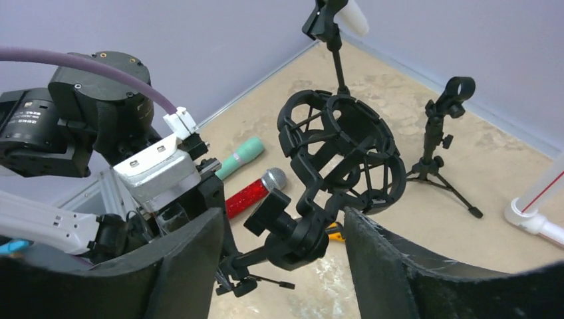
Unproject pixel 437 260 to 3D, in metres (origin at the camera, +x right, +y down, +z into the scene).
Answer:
(0.041, 0.027, 0.079)

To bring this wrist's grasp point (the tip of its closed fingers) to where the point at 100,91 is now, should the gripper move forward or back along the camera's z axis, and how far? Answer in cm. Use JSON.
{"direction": "forward", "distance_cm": 6.9}

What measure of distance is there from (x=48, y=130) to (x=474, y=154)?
2.108 ft

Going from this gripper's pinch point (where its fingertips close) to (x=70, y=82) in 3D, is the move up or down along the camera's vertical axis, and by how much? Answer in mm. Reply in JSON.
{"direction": "up", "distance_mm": 86}

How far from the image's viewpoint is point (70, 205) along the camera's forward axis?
793 mm

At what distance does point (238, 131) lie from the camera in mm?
758

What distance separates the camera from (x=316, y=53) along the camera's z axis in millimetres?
831

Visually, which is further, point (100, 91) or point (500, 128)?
point (500, 128)

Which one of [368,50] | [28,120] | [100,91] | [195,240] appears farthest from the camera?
[368,50]

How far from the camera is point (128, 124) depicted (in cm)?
24.1

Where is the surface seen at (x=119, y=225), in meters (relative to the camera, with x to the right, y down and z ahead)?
(-0.326, 0.121, 0.556)

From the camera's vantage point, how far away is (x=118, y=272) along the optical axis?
6.3 centimetres

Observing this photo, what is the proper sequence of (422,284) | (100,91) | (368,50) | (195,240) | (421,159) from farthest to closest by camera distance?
(368,50) > (421,159) > (100,91) > (195,240) > (422,284)

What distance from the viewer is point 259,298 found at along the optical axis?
1.726ft

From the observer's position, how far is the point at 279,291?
52.4 centimetres

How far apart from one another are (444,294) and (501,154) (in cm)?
60.9

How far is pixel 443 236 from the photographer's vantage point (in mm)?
492

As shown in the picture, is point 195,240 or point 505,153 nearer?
point 195,240

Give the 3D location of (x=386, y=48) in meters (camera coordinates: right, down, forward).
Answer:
(0.256, -0.297, 0.740)

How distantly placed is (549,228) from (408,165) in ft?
0.761

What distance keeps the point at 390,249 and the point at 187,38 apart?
754mm

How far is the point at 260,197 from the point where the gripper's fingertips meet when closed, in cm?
46.7

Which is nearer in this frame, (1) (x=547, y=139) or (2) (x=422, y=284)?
(2) (x=422, y=284)

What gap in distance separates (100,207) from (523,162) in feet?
3.154

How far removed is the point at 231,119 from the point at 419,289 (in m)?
0.761

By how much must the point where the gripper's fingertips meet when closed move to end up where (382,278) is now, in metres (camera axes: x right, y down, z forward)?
(0.032, 0.010, -0.057)

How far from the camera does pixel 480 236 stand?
477 millimetres
